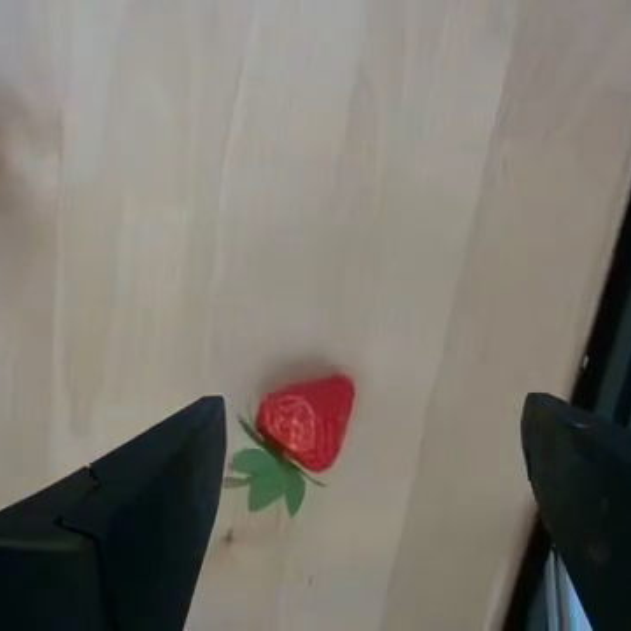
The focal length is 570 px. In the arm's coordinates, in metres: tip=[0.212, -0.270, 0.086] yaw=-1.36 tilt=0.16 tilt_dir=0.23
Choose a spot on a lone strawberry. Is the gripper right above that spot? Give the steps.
Lone strawberry: pixel (307, 421)
Going straight down, the gripper lands at: (338, 323)
Gap right in the image ≈ -0.011 m
Gap up in the image ≈ -0.029 m
Image right, in the arm's axes = (cos(yaw), sin(yaw)) = (cos(-1.36), sin(-1.36)) = (0.209, -0.978)
Image up, in the arm's axes = (-sin(yaw), cos(yaw)) = (0.978, 0.209)
Move = gap right · image right + gap up · image up = -0.011 · (0.209, -0.978) + (-0.029) · (0.978, 0.209) = (-0.031, 0.005) m
Target = tip + move = (0.212, -0.270) + (-0.031, 0.005) = (0.181, -0.265) m
Length of the move = √((-0.031)² + 0.005²) = 0.031 m
Lined up (within 0.02 m)? 0.031 ≥ 0.02, so no
